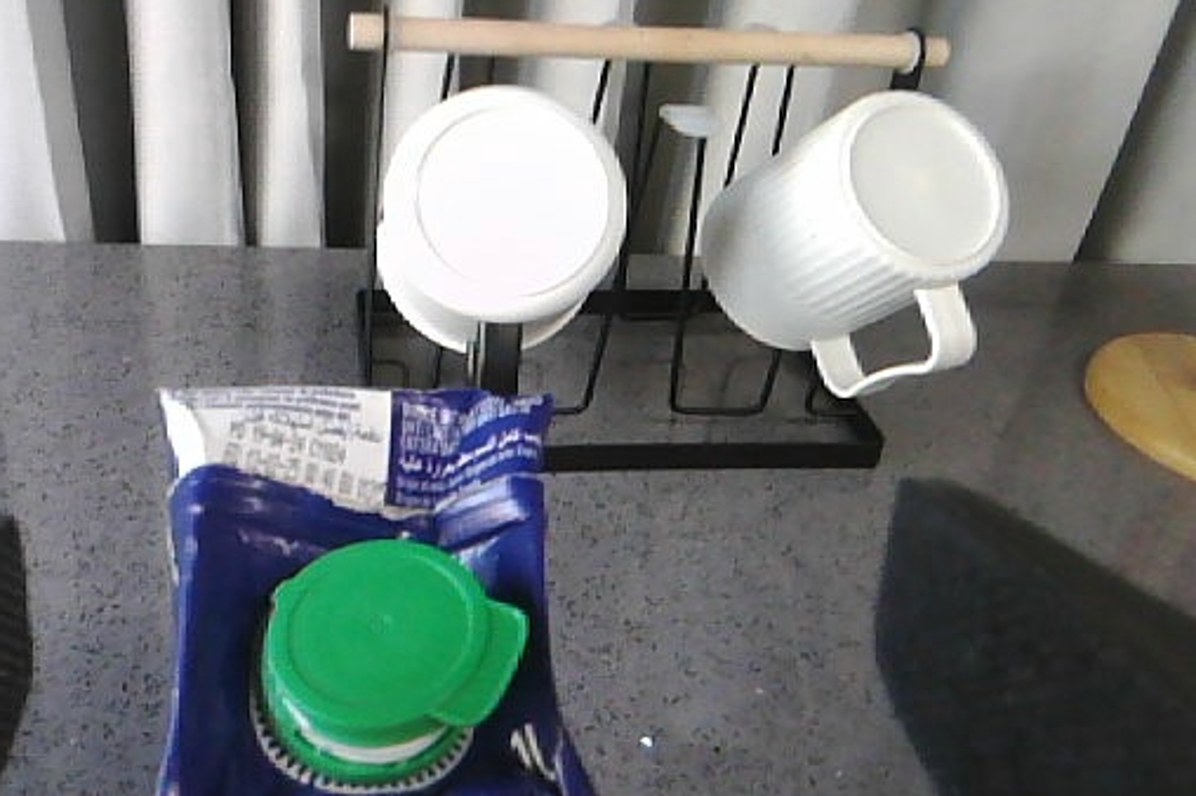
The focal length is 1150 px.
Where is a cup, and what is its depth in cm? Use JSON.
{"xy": [881, 213], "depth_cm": 42.0}
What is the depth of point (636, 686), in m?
0.394
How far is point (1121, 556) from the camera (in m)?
0.477
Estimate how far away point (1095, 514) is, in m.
0.501
